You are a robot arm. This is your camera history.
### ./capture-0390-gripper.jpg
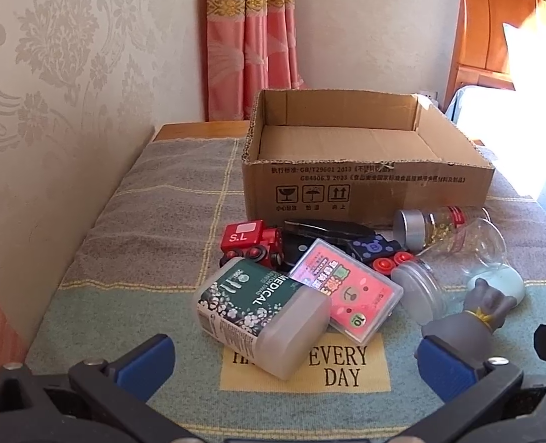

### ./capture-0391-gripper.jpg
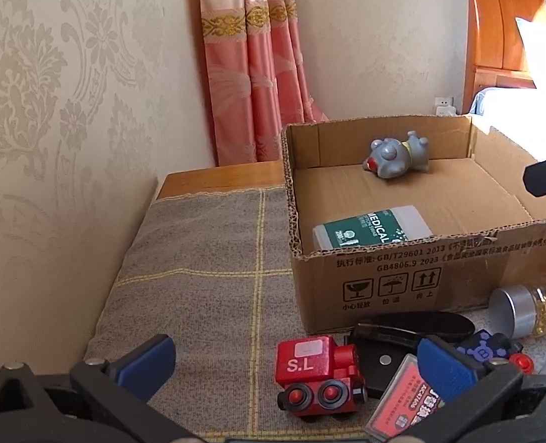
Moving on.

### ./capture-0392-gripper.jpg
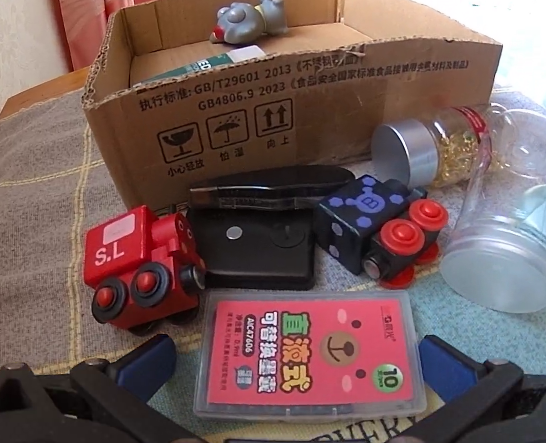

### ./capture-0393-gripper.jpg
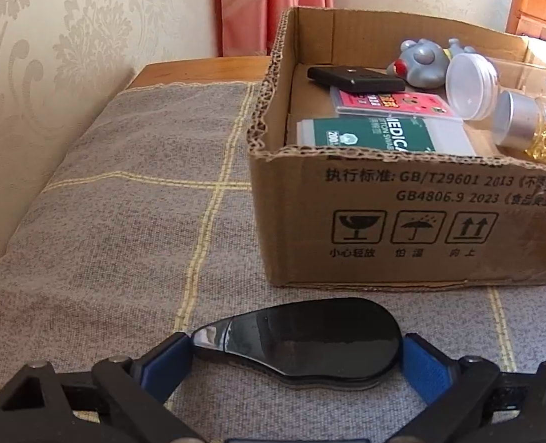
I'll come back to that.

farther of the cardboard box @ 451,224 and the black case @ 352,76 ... The black case
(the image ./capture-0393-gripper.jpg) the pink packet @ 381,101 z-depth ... 24.2 cm
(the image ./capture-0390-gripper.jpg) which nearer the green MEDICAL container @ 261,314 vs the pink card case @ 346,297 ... The green MEDICAL container
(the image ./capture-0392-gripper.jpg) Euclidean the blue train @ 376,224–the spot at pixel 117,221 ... 11.5 cm
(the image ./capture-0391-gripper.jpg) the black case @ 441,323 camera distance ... 23.3 cm
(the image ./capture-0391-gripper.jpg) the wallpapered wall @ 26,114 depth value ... 22.3 cm
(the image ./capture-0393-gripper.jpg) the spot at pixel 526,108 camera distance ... 18.8 cm
